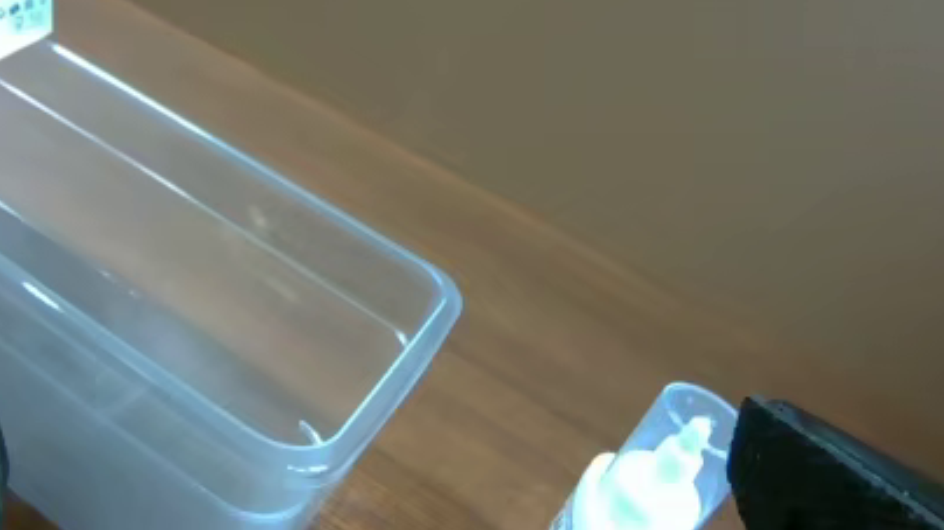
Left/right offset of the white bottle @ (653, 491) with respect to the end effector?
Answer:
Right by 77 mm.
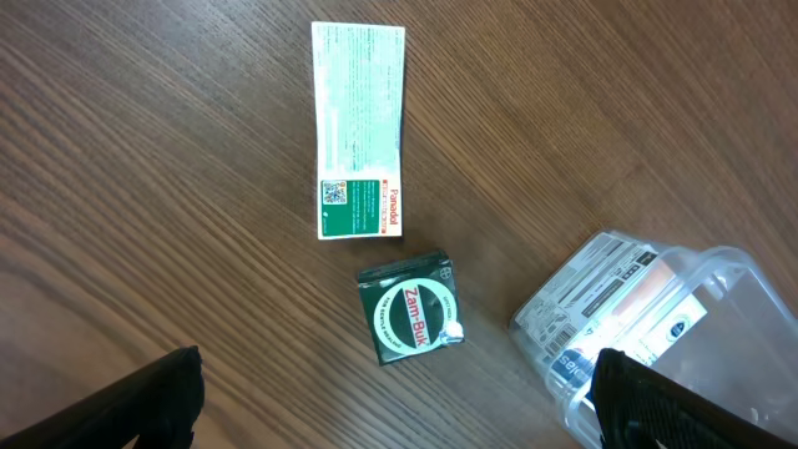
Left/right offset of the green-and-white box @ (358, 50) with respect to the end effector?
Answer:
Left by 23 mm.
